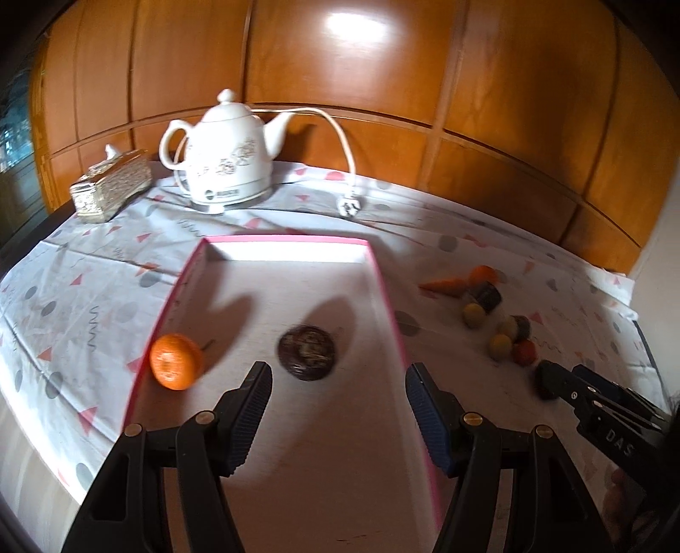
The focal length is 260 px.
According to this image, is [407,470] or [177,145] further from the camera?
[177,145]

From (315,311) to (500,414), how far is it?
0.196 m

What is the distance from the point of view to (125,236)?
30.5cm

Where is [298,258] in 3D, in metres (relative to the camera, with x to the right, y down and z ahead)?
(-0.044, -0.042, 0.288)

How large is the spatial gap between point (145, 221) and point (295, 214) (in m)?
0.260

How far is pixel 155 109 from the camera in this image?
15.69 inches

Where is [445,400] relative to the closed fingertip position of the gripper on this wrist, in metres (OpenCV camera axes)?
(0.038, 0.002, -0.050)

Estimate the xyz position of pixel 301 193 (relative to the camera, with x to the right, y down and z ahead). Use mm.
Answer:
(-64, -180, 433)

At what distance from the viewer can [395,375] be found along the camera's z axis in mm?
191

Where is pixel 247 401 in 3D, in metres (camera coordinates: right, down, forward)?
(-0.033, 0.038, 0.086)

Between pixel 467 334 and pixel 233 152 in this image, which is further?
pixel 233 152

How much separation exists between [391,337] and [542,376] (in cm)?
17.5

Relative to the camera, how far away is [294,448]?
147 mm

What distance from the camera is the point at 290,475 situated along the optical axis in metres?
0.133

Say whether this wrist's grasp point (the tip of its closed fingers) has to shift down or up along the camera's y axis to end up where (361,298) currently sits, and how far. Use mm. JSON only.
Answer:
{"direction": "up", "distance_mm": 32}

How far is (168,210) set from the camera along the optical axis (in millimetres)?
353

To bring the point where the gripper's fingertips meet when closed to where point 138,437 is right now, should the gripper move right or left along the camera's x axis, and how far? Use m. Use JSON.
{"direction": "left", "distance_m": 0.064}

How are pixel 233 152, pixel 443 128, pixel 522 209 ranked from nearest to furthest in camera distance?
pixel 233 152 → pixel 443 128 → pixel 522 209

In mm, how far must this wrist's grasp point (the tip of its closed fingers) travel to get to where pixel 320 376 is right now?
55

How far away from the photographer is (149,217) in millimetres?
342

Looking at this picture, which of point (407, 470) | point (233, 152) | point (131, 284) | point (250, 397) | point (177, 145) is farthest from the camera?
point (177, 145)

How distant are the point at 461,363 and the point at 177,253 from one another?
0.341 meters

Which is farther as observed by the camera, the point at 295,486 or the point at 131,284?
the point at 131,284

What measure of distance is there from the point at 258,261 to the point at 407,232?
21.4 centimetres

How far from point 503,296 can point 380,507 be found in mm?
304

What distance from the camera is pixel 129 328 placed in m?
0.194

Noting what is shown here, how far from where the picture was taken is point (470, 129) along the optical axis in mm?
365
